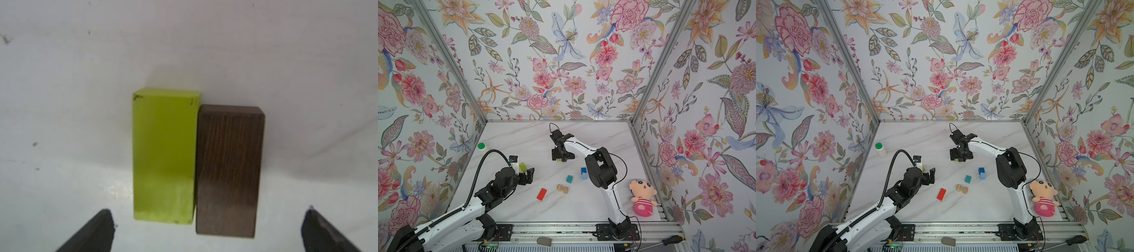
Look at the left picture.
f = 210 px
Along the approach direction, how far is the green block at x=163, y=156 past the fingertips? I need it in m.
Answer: 0.017 m
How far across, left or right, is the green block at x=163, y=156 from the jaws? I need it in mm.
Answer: left by 19 mm
